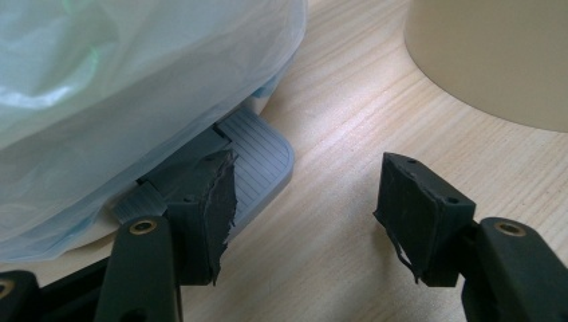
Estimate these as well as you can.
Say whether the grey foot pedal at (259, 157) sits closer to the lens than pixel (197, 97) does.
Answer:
no
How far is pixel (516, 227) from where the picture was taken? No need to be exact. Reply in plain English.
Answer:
Close to 62mm.
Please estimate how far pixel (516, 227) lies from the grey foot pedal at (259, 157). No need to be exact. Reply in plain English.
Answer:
approx 86mm
